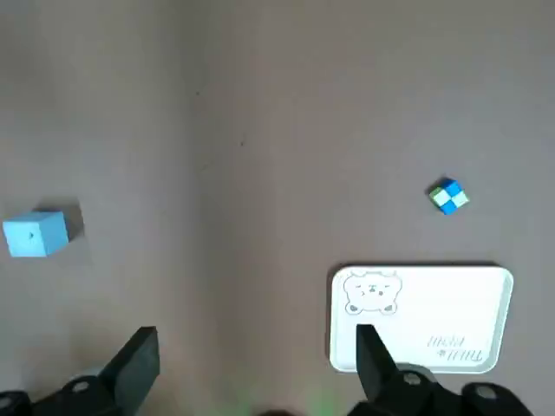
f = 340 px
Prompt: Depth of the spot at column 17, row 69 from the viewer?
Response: 0.510 metres

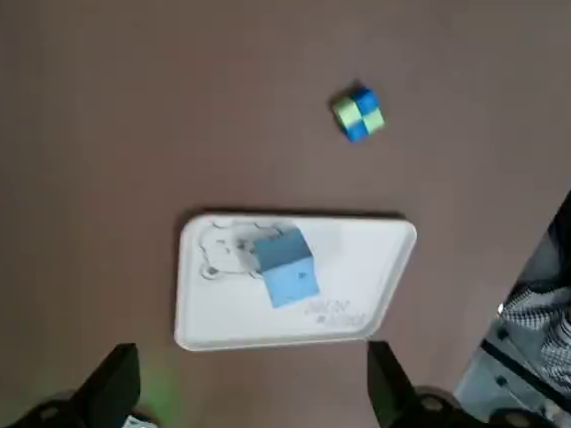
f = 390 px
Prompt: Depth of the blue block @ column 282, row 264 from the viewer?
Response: 0.440 metres

